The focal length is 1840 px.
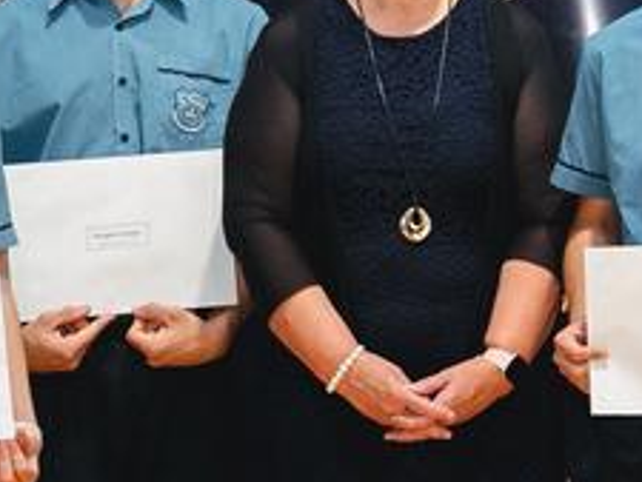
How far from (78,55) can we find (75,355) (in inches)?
22.6

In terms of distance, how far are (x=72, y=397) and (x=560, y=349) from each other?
94cm

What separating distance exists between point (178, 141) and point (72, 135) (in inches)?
7.7

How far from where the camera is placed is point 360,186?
319 cm

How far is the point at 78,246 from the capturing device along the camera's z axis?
344 cm

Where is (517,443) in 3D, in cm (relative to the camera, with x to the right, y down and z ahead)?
(34, 35, 321)

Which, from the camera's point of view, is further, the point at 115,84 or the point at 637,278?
the point at 115,84

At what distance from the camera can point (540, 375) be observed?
326 centimetres

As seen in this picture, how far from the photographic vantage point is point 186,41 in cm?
358

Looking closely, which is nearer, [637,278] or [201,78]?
[637,278]

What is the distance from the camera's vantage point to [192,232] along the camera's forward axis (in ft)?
11.3

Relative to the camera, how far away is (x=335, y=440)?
322cm

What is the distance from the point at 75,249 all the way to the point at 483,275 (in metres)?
0.76

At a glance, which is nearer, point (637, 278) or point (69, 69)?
point (637, 278)

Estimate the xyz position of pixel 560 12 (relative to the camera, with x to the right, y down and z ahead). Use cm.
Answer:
(55, -52, 419)

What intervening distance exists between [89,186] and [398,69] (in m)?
0.62

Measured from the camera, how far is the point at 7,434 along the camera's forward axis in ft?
10.4

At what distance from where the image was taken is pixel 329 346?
3.13 m

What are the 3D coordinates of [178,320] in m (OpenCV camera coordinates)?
(-0.26, 0.15, 3.43)

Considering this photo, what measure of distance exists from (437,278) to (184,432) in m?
0.62

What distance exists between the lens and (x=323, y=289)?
3.25 m
